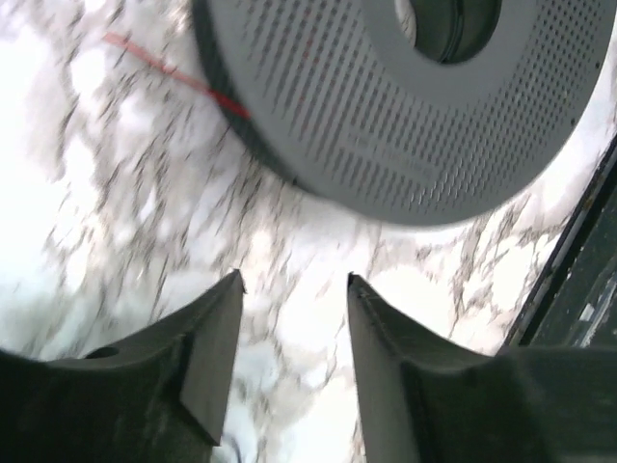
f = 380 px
| camera range to the spot at (522, 38) | 17.0 centimetres. |
| depth difference (the spot at (334, 222) farther than the spot at (79, 266)) | 4.5 centimetres. |
| sensor-to-spot at (276, 415) distance | 25.6 centimetres. |
| camera-to-spot at (387, 333) distance | 8.8 centimetres. |
| depth reading for the spot at (185, 395) | 8.1 centimetres. |
| the spot at (522, 38)–the spot at (334, 222) distance | 13.3 centimetres. |
| the spot at (94, 100) depth from viewpoint | 17.5 centimetres. |
| range the spot at (387, 333) to the spot at (79, 266) | 16.9 centimetres. |
